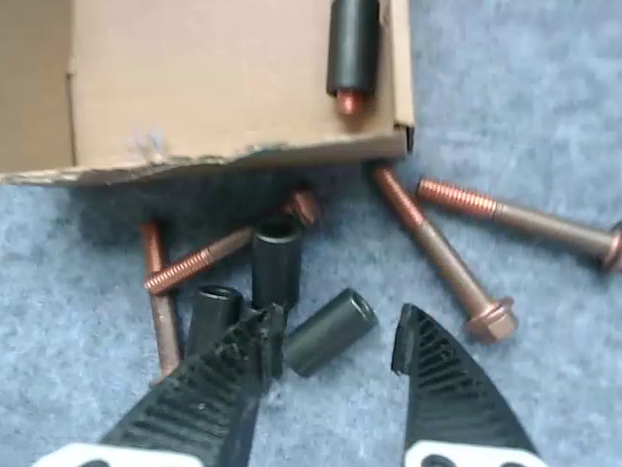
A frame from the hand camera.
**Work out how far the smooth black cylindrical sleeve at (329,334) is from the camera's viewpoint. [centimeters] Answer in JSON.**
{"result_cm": 15.9}

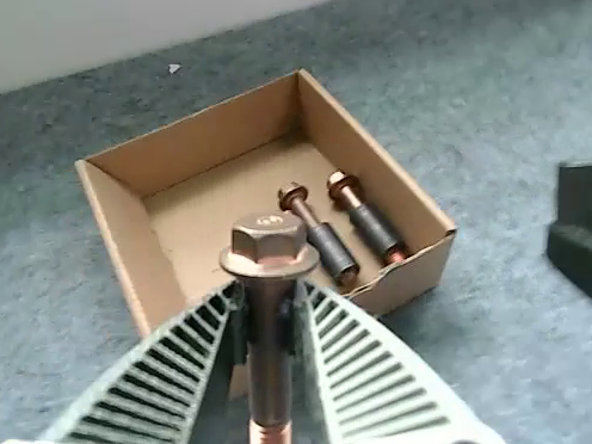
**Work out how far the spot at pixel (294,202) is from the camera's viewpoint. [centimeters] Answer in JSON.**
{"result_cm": 32.3}

